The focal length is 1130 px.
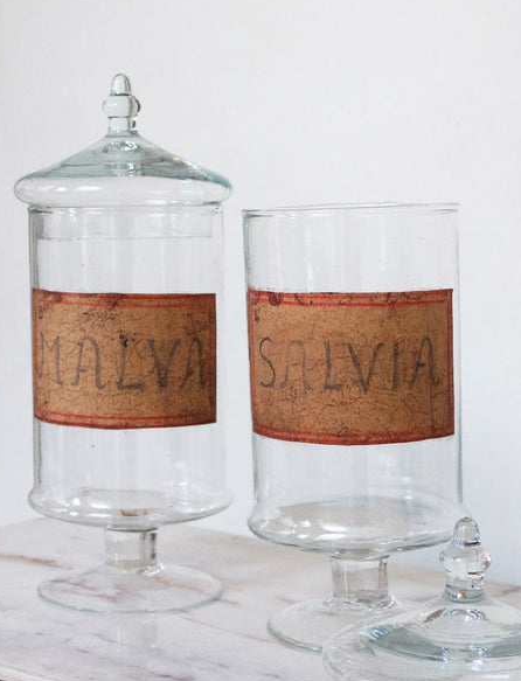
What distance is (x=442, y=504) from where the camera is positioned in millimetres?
648

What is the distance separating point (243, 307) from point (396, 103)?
0.80 feet

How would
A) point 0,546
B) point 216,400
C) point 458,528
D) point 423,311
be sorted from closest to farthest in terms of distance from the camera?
1. point 458,528
2. point 423,311
3. point 216,400
4. point 0,546

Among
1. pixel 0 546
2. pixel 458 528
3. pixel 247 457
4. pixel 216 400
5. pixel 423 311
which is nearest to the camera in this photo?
pixel 458 528

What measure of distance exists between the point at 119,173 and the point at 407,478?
26 centimetres

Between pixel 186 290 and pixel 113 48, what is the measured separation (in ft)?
1.43

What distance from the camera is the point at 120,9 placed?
1077 mm

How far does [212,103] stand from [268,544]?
0.40m

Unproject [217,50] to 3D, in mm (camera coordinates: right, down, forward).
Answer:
(-38, -257, 1002)

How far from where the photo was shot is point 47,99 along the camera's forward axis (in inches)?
45.4

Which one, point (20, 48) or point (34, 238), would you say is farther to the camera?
point (20, 48)

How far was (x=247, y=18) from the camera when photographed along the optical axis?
977 mm

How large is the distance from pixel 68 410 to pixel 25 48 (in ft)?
1.93

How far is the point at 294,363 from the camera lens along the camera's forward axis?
629 mm

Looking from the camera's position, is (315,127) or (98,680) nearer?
(98,680)

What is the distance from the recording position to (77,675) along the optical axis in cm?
58

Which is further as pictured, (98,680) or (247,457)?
(247,457)

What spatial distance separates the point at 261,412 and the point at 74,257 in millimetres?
174

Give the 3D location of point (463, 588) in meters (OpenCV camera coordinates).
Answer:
(0.09, 0.11, 0.51)

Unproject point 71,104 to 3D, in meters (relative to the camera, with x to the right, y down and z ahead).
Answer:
(-0.19, -0.24, 1.13)

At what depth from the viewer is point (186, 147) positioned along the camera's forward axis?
3.39ft

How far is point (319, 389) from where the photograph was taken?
62 centimetres

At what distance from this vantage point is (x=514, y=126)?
2.71ft
